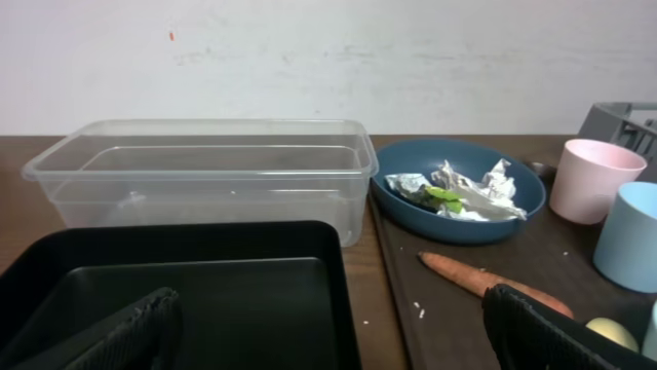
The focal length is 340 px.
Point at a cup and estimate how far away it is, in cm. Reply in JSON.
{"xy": [587, 194], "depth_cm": 37.3}
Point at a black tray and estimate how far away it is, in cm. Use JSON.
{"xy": [254, 273], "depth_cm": 32.0}
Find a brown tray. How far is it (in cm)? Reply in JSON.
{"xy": [541, 258], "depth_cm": 34.7}
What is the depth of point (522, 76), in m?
0.591
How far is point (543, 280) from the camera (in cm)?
32.1
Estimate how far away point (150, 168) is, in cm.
42.3
